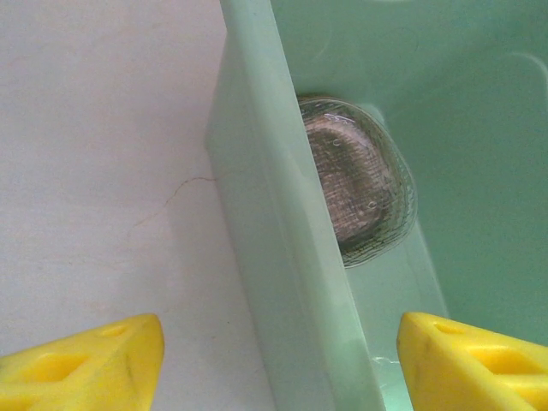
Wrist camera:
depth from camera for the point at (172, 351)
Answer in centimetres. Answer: 25.3cm
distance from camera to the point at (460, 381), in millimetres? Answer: 64mm
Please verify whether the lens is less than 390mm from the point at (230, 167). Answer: yes
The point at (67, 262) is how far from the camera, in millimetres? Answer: 241mm
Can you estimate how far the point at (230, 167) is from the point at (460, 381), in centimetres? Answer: 19.1cm
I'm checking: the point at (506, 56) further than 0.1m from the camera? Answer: yes
